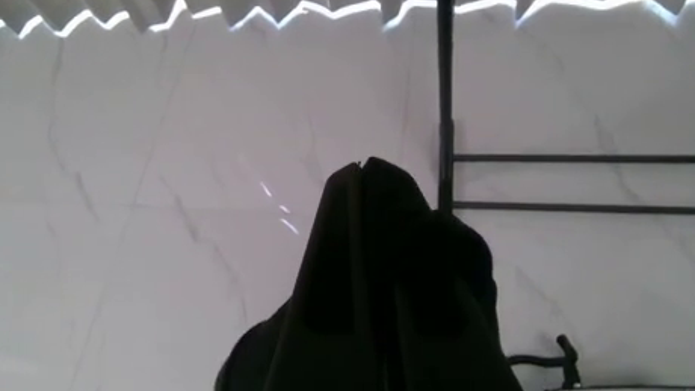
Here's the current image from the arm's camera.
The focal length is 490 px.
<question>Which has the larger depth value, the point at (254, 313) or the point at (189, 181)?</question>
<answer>the point at (189, 181)</answer>
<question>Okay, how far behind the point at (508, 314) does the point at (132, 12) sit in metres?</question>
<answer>about 0.514 m</answer>
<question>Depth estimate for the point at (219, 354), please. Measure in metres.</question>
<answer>about 1.185 m</answer>
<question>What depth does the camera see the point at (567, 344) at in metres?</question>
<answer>about 1.063 m</answer>
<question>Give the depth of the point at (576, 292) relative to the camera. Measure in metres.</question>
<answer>about 1.153 m</answer>
